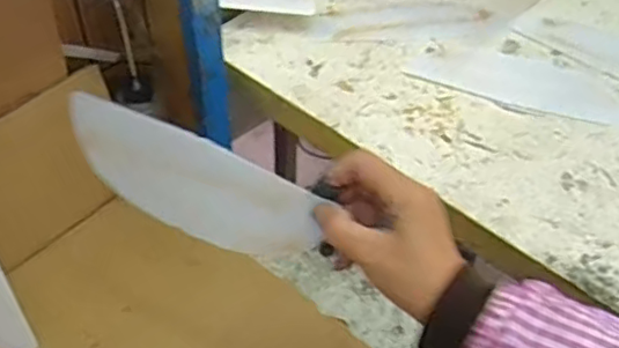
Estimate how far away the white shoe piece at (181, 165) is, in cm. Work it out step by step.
Edges: (72, 124), (323, 240)
True span ≈ 19.9 cm
Span in the image = √((323 − 72)² + (240 − 124)²) = 277 px
Focal length ≈ 680 px
Depth = focal length × true span ÷ span in the image = 680 × 19.9 ÷ 277 = 48.9 cm
